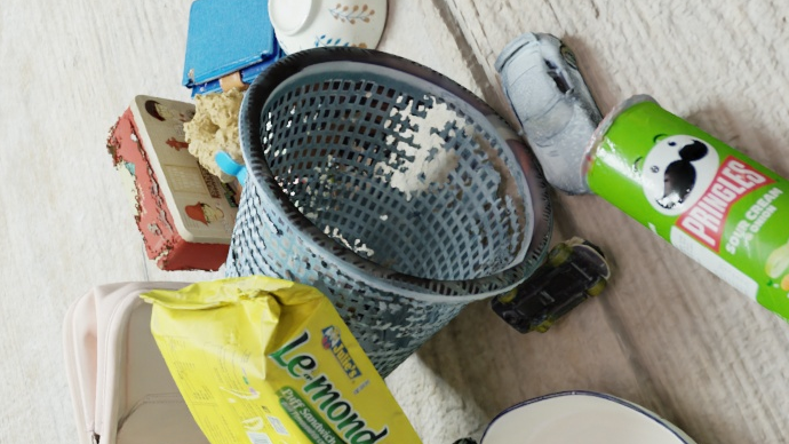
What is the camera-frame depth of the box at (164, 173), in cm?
101.3
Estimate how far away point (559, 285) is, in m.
0.706
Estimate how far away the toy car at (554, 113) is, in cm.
72.6
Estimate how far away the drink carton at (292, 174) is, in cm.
88.3
